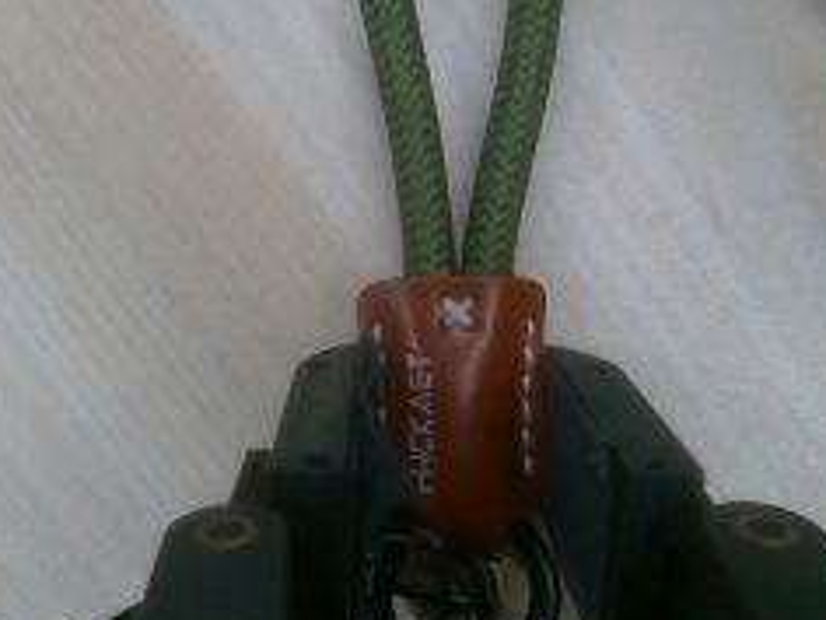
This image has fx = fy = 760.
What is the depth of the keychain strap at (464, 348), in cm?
8.9
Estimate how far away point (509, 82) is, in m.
0.092
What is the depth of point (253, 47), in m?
0.123
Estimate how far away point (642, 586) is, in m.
0.073
